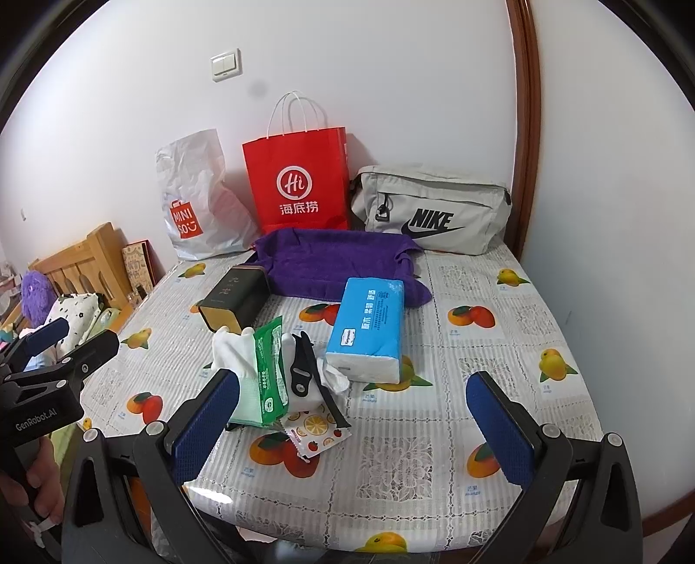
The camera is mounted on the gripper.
From this vantage point, how far off is the spot at pixel (x=496, y=318)? [cm]
40.7
How far back from the spot at pixel (x=478, y=335) is the spot at pixel (x=238, y=132) along the optical axis? [cm]
21.3
Would you say the spot at pixel (x=477, y=114) is behind the spot at pixel (x=149, y=244), depth-wise, from the camera's view?
No
The spot at pixel (x=291, y=486) and the spot at pixel (x=478, y=335): distance? [cm]
33.7
When you look at this picture and think about how far things are from the camera, which would you say is nearer, the spot at pixel (x=291, y=486) or the spot at pixel (x=509, y=99)?
spot at pixel (x=291, y=486)
Judging from the image, how far is the spot at pixel (x=149, y=244) from the spot at pixel (x=238, y=132)? [cm]
58.1
